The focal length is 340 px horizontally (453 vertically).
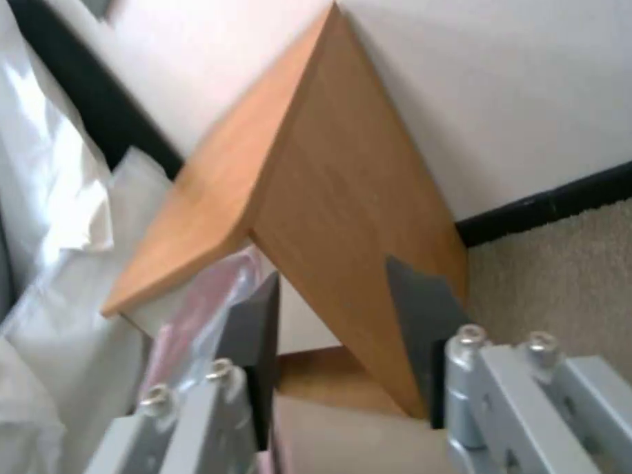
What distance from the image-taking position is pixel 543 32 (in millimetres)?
415

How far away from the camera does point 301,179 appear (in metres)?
0.342

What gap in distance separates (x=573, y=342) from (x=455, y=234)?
22.2 cm

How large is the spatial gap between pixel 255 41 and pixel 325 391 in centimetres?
48.7

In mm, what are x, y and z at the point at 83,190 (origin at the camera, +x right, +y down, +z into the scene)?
(-440, -66, 626)

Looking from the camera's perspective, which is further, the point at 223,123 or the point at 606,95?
the point at 223,123

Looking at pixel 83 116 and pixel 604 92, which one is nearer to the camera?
pixel 604 92

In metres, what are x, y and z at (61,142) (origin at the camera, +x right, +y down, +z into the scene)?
(-0.478, -0.133, 0.621)

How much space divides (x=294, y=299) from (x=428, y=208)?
1.046ft

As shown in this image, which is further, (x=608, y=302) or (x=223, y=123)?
(x=223, y=123)

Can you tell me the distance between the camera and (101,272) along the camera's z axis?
23.49 inches

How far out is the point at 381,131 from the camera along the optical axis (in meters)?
0.485

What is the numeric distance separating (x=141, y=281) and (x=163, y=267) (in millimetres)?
58

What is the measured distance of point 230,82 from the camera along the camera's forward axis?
24.07 inches

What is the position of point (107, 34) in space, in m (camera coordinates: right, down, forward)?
(-0.399, -0.290, 0.632)

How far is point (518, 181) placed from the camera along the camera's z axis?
54.7 centimetres

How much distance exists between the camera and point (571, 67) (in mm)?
428

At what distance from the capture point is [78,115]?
662mm

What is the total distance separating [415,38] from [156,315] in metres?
0.477

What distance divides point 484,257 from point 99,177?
2.455 ft

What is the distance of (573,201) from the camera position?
20.85 inches
